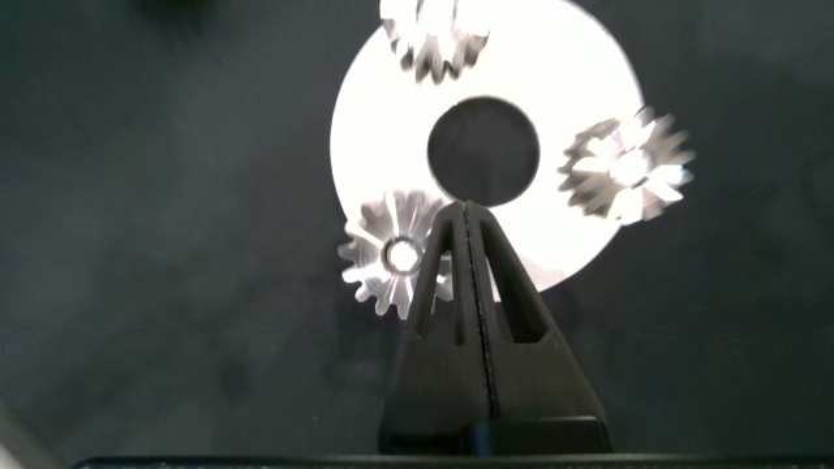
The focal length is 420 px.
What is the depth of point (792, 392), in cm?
19.8
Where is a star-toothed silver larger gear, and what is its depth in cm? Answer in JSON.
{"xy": [388, 233], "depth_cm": 17.7}
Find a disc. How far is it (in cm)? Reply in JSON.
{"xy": [551, 67], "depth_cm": 17.9}
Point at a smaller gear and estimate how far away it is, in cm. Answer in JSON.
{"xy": [623, 168], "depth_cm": 16.1}
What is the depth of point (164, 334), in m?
0.217
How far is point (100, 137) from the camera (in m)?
0.207
